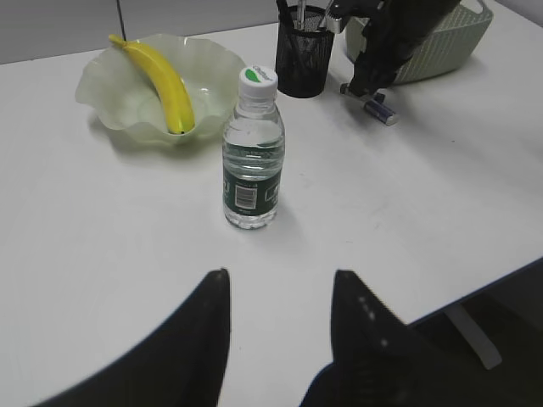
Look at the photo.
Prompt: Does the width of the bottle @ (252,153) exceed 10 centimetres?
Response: no

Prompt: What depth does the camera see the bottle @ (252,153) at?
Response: 35.8 centimetres

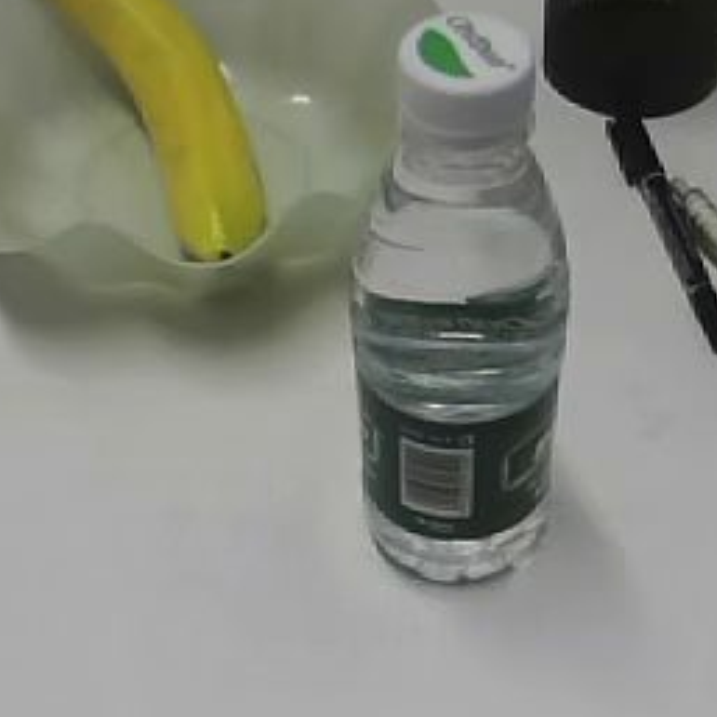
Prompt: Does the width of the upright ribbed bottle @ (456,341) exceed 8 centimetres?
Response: no

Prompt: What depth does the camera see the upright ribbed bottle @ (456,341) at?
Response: 34.7 centimetres

